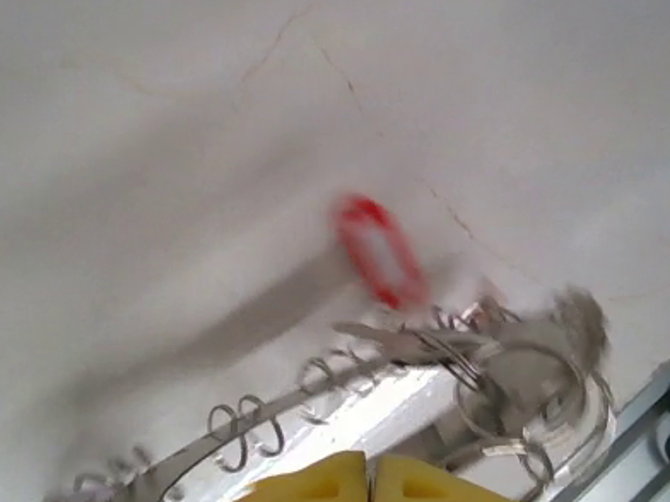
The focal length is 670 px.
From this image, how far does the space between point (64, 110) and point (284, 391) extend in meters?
0.133

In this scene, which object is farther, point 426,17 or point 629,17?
point 629,17

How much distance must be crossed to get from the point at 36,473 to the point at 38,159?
11.1cm

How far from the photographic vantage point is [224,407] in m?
0.260

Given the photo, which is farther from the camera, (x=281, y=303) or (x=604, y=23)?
(x=604, y=23)

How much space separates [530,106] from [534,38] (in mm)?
32

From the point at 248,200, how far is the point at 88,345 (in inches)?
3.12

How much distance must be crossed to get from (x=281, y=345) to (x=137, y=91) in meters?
0.111

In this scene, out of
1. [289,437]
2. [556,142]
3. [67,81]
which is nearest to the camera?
[67,81]

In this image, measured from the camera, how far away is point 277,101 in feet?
0.873

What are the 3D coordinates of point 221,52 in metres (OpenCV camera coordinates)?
(-0.044, -0.077, 0.260)

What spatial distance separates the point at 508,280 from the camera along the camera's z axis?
297 millimetres

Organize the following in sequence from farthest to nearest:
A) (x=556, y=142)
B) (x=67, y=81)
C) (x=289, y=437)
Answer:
1. (x=556, y=142)
2. (x=289, y=437)
3. (x=67, y=81)

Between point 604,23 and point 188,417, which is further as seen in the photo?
point 604,23

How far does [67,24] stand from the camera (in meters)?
0.244

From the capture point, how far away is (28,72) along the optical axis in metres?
0.240

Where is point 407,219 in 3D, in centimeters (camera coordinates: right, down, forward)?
(3.1, -1.3, 28.2)

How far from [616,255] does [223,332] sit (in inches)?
7.36

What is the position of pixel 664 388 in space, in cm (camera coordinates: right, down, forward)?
(16.1, 6.7, 32.2)

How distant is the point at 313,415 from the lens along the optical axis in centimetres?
27.0

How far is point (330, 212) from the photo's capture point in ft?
0.895

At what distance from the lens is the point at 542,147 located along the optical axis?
11.88 inches

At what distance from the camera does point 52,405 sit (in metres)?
0.243
